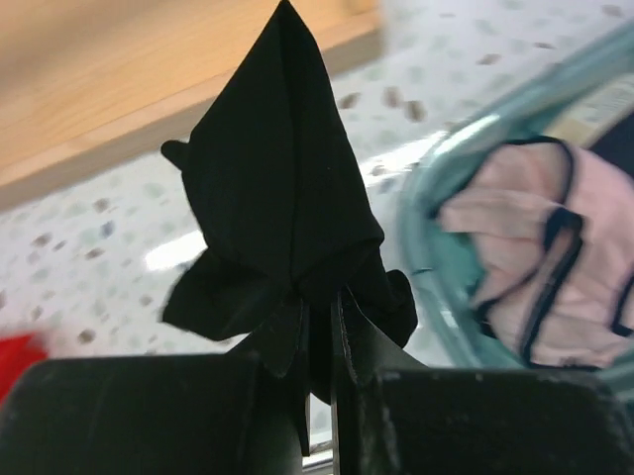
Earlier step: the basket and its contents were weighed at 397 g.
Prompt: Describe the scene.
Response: A gripper holds a piece of dark fabric above a pale speckled surface. A teal container with a pink, dark-trimmed garment inside is on the right, and a light wooden object is at the upper left. Something red shows at the left edge.

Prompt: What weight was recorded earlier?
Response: The recorded weight was 397 g.

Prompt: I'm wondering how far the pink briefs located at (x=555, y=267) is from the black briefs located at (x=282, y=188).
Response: 235 mm

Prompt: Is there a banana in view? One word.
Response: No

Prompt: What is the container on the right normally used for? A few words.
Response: Holding or storing items

